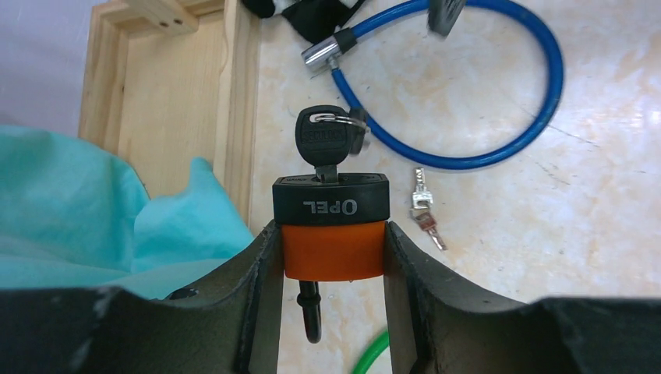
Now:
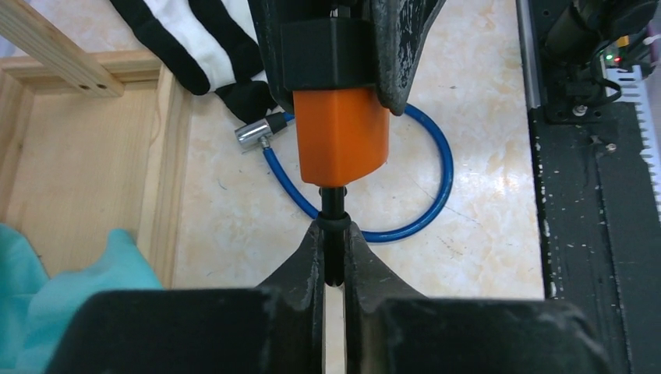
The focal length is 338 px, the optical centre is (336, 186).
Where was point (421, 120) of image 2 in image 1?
[522, 18]
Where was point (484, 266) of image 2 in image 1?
[600, 198]
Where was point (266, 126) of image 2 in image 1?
[335, 45]
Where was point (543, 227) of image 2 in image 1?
out of view
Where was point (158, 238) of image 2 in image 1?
[232, 166]
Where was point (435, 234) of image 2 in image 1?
[533, 160]
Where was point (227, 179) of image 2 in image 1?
[296, 107]
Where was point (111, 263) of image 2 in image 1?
[191, 188]
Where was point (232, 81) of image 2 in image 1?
[298, 0]
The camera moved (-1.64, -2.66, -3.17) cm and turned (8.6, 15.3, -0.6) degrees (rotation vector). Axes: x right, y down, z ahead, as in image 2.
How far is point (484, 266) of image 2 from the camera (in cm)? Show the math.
In image 1: (600, 198)
Lens distortion: small
Without the rotation = (600, 198) rotated by (-8.6, -15.3, 0.6) degrees = (480, 246)
Parallax in y = 246 - 266 = -20 px
Pixels from centre = 246 - 186 = 60 px
Depth = (focal length * move down - pixels from centre * move ahead) / parallax = (338 * (-2.66) - 60 * (-3.17)) / (-20) = (-899.08 - (-190.2)) / (-20) = -708.88 / (-20) = 35.4 cm
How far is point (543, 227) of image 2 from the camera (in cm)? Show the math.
In image 1: out of view, so can't triangulate
Estimated depth ~ 36.5 cm
